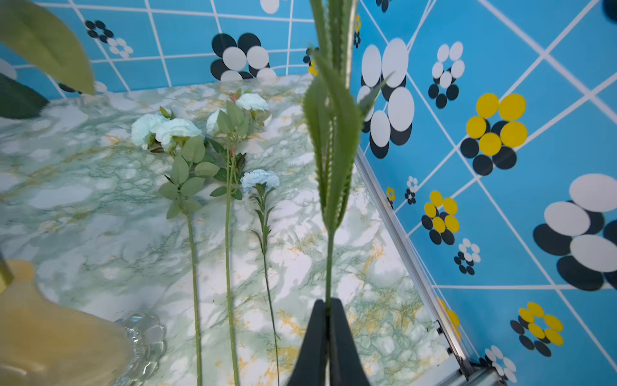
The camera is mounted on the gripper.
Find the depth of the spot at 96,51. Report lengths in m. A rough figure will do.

0.44 meters

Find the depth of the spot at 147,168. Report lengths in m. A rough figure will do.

0.43 meters

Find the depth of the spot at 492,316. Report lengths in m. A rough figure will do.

0.35 meters

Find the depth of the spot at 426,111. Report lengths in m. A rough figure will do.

0.38 meters

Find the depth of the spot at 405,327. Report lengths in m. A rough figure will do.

0.37 meters

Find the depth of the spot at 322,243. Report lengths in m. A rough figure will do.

0.42 meters

